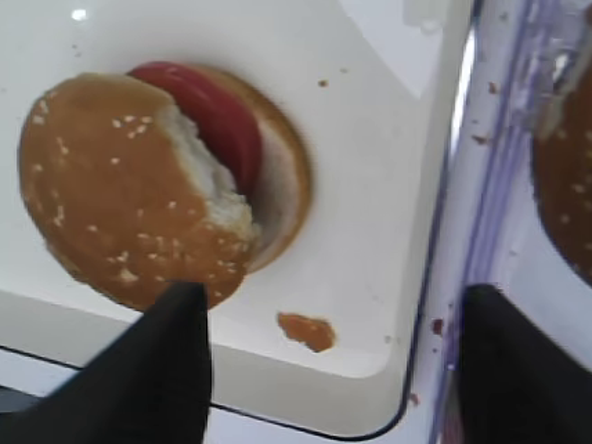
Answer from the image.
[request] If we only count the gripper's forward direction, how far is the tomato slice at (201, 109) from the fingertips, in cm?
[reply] 11.3
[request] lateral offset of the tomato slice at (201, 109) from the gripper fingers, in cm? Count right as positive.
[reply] -4.4
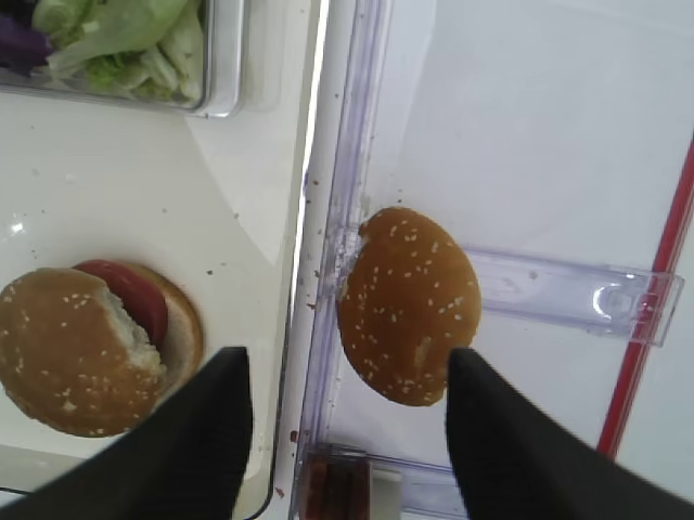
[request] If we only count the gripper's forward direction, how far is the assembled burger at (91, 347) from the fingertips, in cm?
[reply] 10.6
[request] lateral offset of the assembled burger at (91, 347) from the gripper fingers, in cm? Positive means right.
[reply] -11.4
